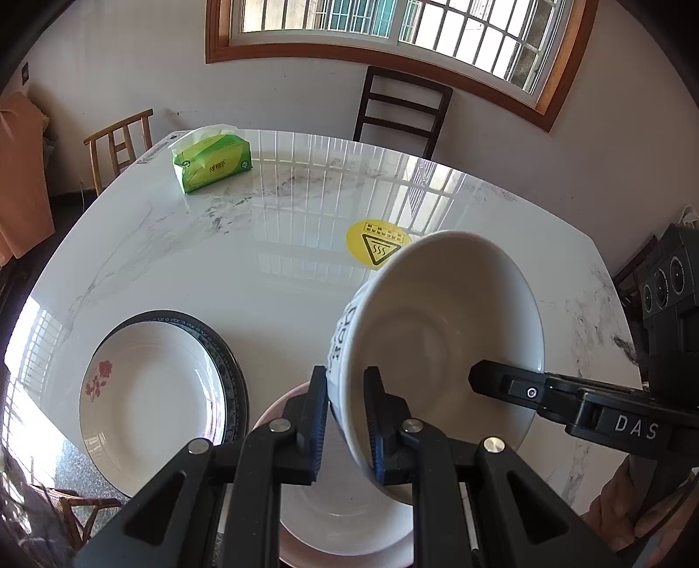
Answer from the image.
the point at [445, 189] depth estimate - 0.468 meters
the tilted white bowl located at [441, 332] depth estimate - 0.144 meters
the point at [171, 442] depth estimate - 0.177 meters
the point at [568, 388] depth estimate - 0.091 meters
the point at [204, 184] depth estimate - 0.371 meters
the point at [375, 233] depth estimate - 0.362 meters
